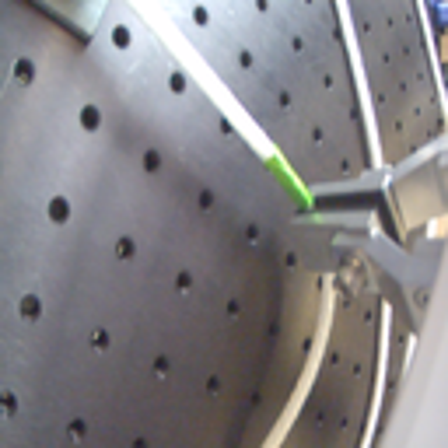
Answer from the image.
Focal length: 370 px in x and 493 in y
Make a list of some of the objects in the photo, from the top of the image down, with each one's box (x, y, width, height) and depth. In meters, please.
- gray metal plate: [0, 0, 378, 448], 0.128 m
- gray metal plate: [354, 0, 87, 161], 0.240 m

